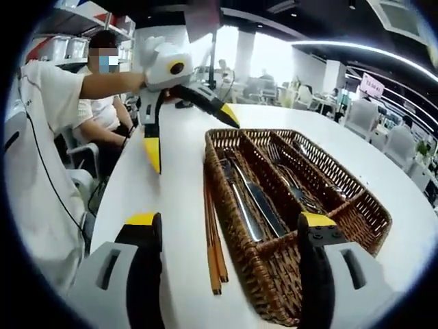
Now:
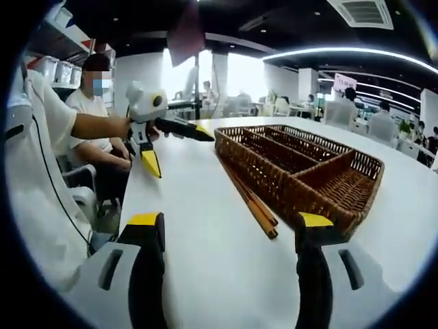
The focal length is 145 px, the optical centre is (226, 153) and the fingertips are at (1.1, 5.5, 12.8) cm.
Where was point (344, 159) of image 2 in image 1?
[350, 205]
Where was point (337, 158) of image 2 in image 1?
[341, 209]
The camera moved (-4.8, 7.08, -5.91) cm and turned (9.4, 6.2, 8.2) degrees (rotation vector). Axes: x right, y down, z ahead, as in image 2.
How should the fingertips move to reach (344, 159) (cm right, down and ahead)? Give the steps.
Match in image 1: (350, 205)
Lens distortion: too large to triangulate
Estimated depth ~ 22.3 cm
Right of the camera ~ 24.0 cm
Down from the camera ~ 1.3 cm
Offset = (right, down, depth) - fingertips = (24.0, 1.3, 22.3) - (1.1, 5.5, 12.8) = (22.9, -4.2, 9.5) cm
Between the fingers? no
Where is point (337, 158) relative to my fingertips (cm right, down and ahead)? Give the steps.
Match in image 1: (341, 209)
Lens distortion: too large to triangulate
Estimated depth ~ 20.3 cm
Right of the camera ~ 19.6 cm
Down from the camera ~ 1.0 cm
Offset = (right, down, depth) - fingertips = (19.6, 1.0, 20.3) - (1.1, 5.5, 12.8) = (18.5, -4.5, 7.5) cm
Between the fingers? no
